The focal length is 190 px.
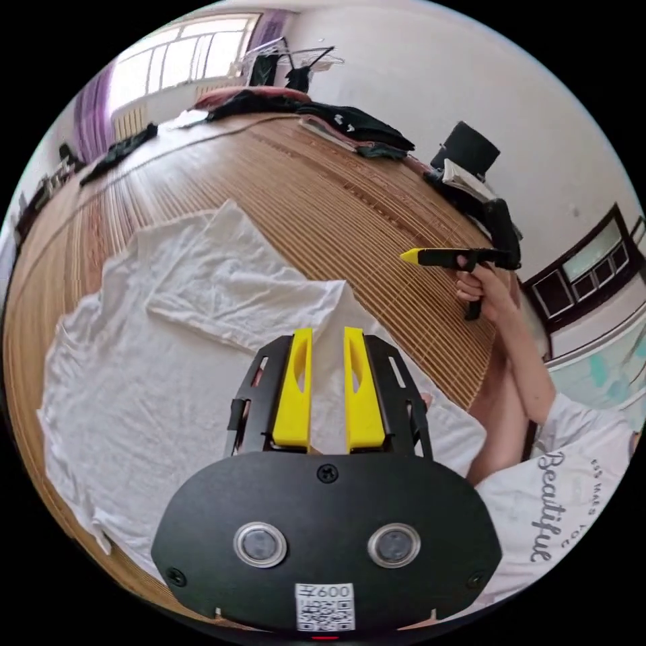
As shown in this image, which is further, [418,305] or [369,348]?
[418,305]

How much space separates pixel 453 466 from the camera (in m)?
0.20

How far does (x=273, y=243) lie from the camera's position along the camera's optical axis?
0.852 ft

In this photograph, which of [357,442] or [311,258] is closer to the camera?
[357,442]

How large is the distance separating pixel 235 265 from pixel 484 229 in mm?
775

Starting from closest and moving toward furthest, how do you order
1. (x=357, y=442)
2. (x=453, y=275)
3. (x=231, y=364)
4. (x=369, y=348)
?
(x=357, y=442), (x=369, y=348), (x=231, y=364), (x=453, y=275)

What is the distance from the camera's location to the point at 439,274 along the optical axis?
323 mm

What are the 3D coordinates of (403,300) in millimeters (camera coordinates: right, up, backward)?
(117, 44, -277)

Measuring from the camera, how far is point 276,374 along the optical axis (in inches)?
3.38

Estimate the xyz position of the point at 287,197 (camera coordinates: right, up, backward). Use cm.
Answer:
(-7.5, 24.6, -30.1)

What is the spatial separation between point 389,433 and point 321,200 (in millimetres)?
392

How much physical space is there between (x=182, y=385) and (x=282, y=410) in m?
0.17

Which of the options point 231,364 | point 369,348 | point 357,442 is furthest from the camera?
point 231,364

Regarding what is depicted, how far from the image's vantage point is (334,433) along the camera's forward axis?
19.6cm

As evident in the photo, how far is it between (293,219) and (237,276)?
0.460ft

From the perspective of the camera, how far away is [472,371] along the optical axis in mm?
266

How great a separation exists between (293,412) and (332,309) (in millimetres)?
172

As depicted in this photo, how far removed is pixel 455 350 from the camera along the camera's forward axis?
10.62 inches

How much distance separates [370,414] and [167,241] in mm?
331

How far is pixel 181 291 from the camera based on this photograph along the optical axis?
193 millimetres

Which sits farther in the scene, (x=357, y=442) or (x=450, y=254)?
(x=450, y=254)

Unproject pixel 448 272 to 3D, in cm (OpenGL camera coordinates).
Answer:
(24.8, 11.7, -33.3)

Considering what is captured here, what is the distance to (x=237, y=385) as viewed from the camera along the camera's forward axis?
18.8cm
